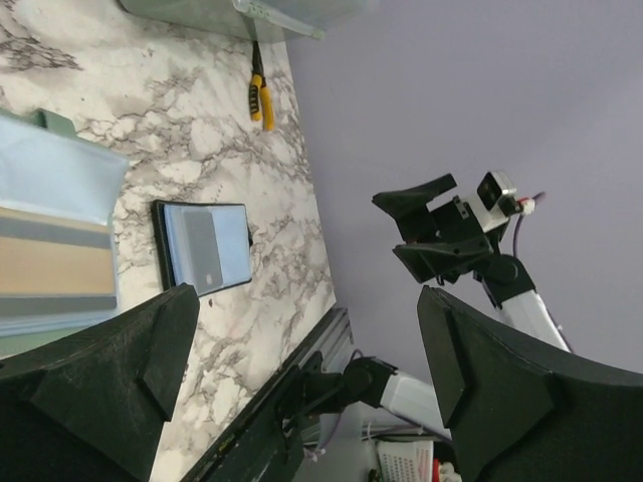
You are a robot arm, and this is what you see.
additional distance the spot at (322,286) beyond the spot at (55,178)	21.5 in
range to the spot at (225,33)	22.1 in
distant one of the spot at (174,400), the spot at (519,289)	the spot at (519,289)
